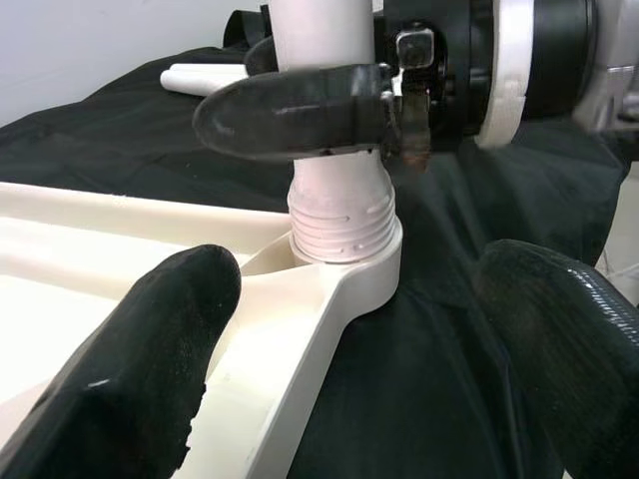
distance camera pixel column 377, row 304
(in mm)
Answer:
approx. 201 millimetres
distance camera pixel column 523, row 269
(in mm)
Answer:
approx. 81 millimetres
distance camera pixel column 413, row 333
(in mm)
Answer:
approx. 192 millimetres
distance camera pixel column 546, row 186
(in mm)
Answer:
approx. 267 millimetres
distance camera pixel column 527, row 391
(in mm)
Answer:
approx. 81 millimetres
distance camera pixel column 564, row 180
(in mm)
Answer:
approx. 270 millimetres
